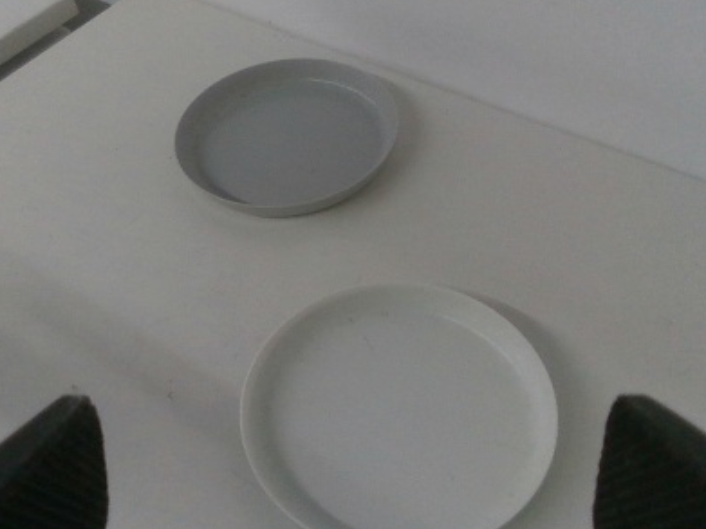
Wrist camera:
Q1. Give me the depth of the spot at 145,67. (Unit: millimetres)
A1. It's roughly 756 millimetres from the lens.

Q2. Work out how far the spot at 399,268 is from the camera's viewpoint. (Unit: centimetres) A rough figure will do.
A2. 59 centimetres or so.

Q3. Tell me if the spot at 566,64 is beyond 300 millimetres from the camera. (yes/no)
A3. yes

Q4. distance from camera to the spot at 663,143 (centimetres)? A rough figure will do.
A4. It's roughly 62 centimetres from the lens.

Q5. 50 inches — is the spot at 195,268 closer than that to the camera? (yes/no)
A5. yes

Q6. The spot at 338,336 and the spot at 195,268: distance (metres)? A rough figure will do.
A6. They're about 0.12 metres apart.

